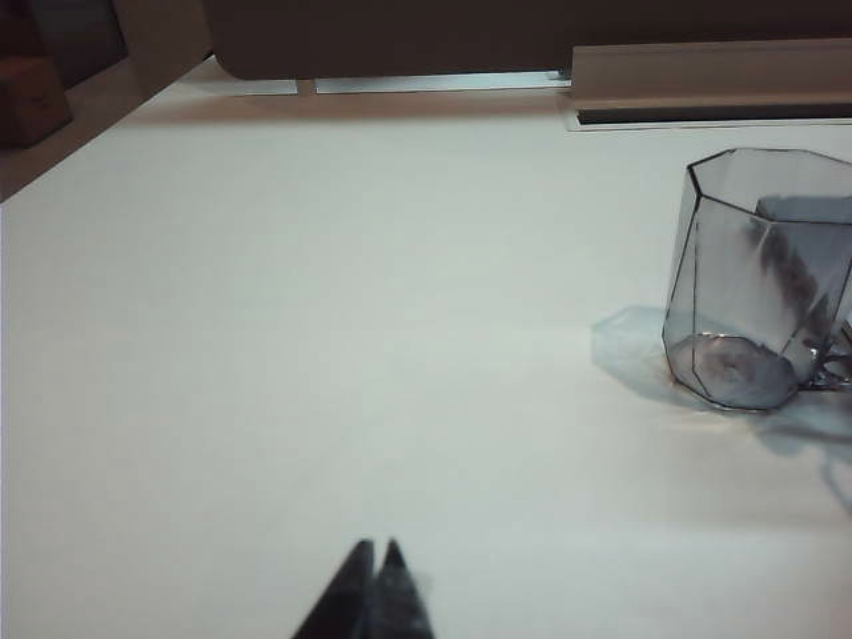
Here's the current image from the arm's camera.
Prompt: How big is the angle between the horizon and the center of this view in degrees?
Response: 36°

